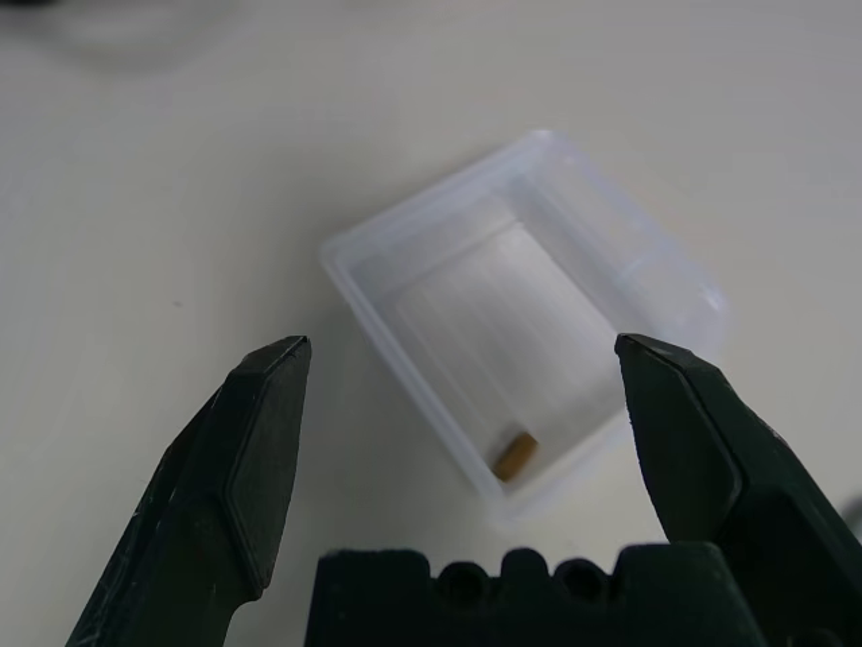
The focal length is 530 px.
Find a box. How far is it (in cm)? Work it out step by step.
Location: (539, 290)
Edge pixels: (447, 179), (616, 416)
Size in pixels = sqrt((616 - 447)**2 + (416 - 179)**2) = 291 px
Real size ~ 12.7 cm
Depth = focal length * real size / size in pixels = 530 * 12.7 / 291 = 23.1 cm
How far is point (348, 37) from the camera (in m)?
0.297
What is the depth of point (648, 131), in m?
0.268
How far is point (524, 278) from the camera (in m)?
0.226
